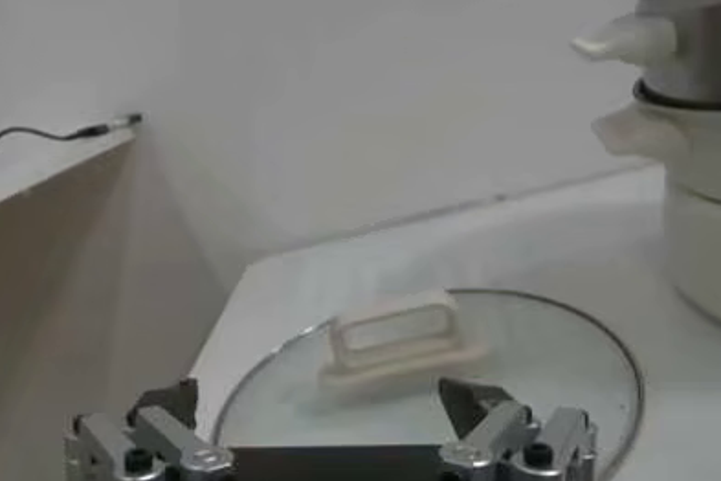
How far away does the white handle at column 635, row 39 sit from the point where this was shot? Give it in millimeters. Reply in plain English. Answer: Relative to the camera, the white handle at column 635, row 39 sits at a depth of 344 mm.
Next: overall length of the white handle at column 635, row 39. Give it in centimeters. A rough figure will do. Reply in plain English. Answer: The longest side of the white handle at column 635, row 39 is approximately 5 cm.
